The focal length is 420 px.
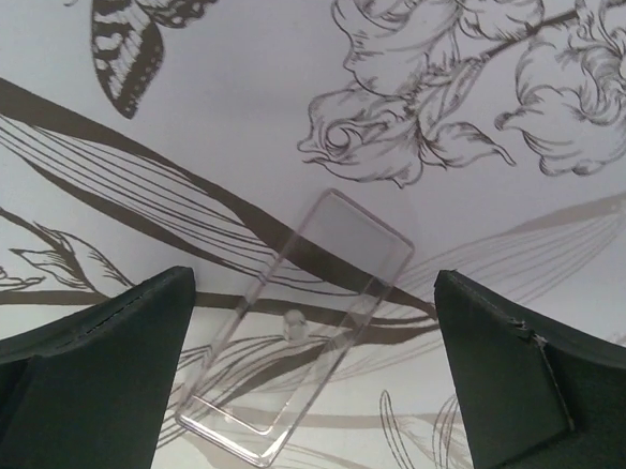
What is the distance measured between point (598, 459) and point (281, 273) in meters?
0.11

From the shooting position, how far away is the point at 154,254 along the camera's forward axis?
0.498 ft

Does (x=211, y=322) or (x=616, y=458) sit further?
(x=211, y=322)

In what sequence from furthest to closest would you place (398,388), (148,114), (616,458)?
(398,388), (148,114), (616,458)

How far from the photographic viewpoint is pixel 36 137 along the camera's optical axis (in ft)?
0.47

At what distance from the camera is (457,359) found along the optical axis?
5.12 inches

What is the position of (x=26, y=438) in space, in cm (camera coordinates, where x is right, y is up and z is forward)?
(-4.6, -3.2, 6.8)

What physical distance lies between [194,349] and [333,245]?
6.4 centimetres

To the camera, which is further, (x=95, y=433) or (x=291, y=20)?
(x=291, y=20)

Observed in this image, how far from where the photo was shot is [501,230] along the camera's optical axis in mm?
166

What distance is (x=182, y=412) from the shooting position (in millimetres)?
159

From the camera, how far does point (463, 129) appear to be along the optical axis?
0.16 m

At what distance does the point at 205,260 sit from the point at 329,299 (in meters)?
0.05

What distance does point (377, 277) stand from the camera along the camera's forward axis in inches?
6.37

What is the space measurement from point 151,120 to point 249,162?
36 millimetres

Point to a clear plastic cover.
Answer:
[297,328]

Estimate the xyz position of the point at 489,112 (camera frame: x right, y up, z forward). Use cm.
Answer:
(6.8, 4.7, 16.1)

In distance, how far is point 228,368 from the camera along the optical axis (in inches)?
6.26
